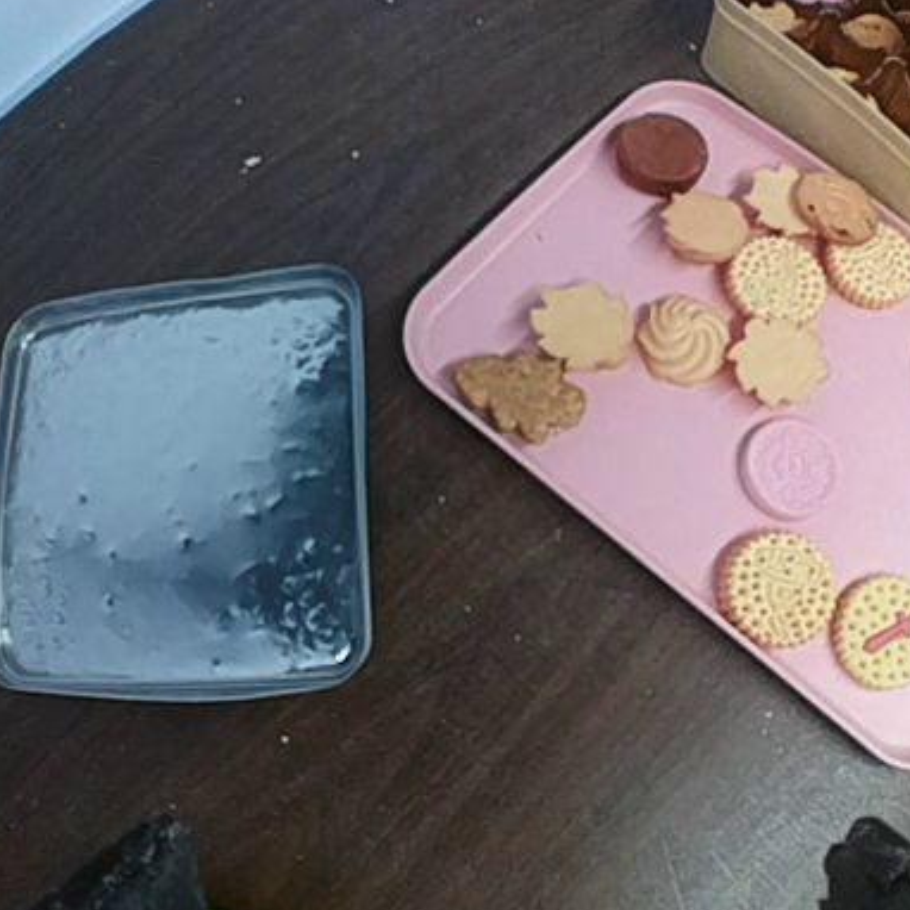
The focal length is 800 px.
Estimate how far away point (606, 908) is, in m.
0.281
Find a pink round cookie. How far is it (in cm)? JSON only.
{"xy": [787, 468], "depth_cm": 32.5}
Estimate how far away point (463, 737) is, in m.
0.302
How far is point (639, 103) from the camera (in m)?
0.380
